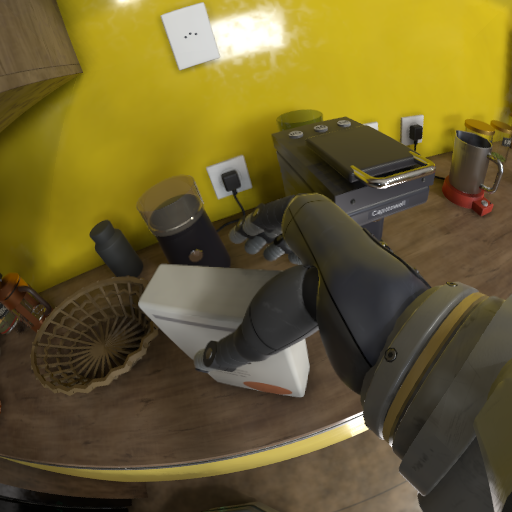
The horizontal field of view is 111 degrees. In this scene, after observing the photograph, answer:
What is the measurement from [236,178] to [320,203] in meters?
0.446

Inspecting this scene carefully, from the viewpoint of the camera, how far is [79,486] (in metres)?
0.536

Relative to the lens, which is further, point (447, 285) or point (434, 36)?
point (434, 36)

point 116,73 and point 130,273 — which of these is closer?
point 116,73

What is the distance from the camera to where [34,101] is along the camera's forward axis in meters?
0.304

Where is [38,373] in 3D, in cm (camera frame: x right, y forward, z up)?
(-40.5, 34.1, -21.9)

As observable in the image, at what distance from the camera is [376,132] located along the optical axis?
294 millimetres

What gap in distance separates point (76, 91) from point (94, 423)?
602mm

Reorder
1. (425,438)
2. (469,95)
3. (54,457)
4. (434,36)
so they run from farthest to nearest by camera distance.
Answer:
(469,95)
(434,36)
(54,457)
(425,438)

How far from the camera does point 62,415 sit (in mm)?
342

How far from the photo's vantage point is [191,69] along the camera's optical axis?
0.397 meters

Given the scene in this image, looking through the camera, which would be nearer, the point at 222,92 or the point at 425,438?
the point at 425,438

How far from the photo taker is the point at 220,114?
47.2 cm

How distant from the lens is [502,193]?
472 millimetres

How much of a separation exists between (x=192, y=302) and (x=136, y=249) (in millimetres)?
507

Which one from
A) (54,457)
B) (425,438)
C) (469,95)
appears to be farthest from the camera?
(469,95)

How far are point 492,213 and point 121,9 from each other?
873 millimetres

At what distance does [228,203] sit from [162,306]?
0.444 metres

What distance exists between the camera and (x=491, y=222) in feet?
1.392

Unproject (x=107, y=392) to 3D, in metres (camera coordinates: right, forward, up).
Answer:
(-0.259, 0.370, -0.238)

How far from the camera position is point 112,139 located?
0.442m

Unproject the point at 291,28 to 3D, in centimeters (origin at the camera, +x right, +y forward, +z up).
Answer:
(6.8, 37.5, 43.8)

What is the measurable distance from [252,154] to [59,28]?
0.480 m
